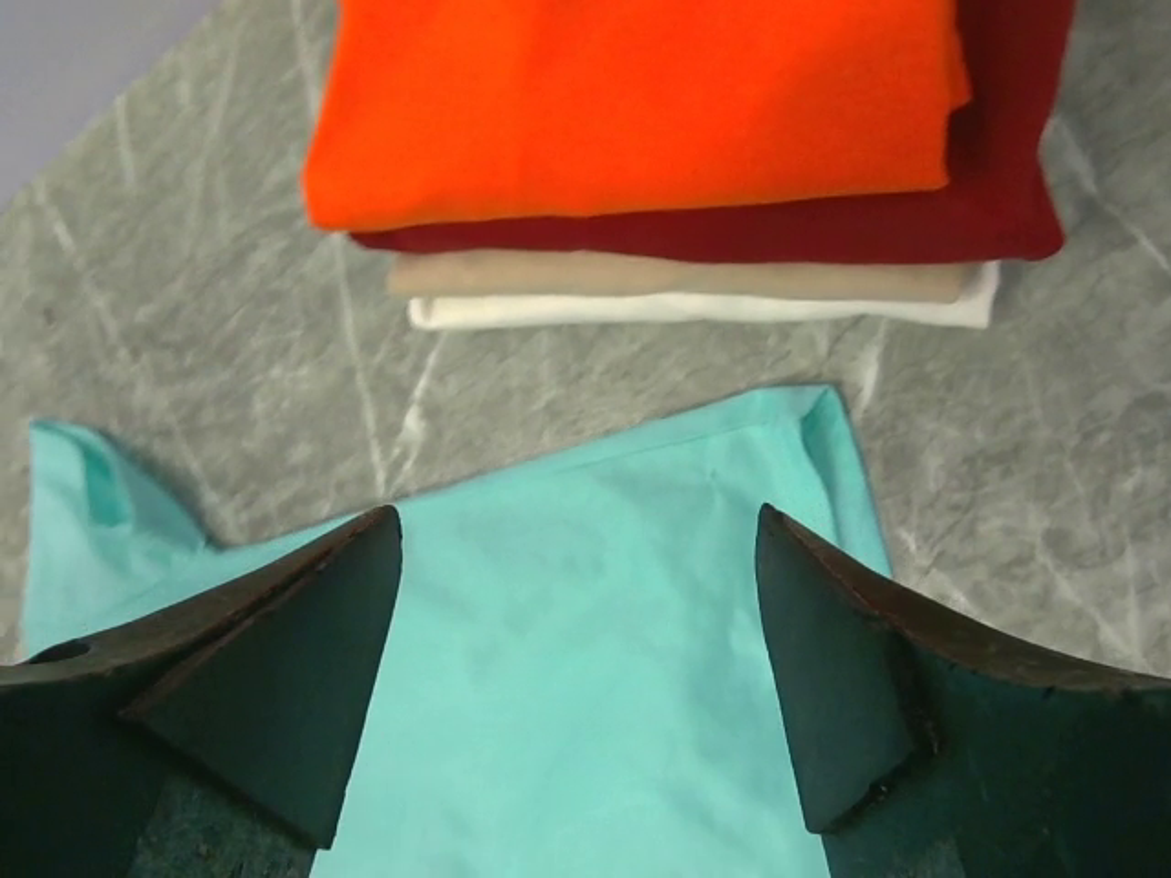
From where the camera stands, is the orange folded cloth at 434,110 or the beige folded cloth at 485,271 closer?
The orange folded cloth sits closer.
